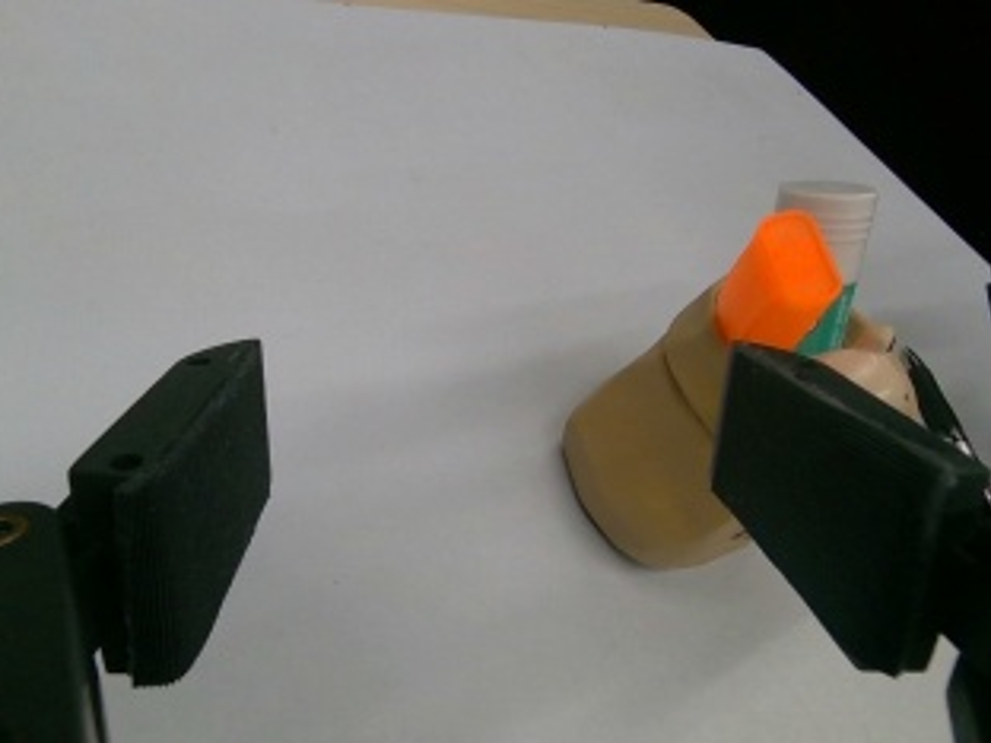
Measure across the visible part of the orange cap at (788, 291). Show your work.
Physical size ≈ 2.4 cm
Opposite edges: (737, 259), (820, 312)
Size in pixels = √((820 − 737)² + (312 − 259)²) = 98 px
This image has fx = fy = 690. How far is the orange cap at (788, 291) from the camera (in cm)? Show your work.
Depth = focal length × physical size / size in pixels = 690 × 2.4 / 98 = 16.9 cm
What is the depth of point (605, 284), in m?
0.317
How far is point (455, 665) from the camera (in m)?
0.192
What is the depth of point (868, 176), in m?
0.508
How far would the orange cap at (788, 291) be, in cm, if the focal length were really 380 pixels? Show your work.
Depth = focal length × physical size / size in pixels = 380 × 2.4 / 98 = 9.3 cm
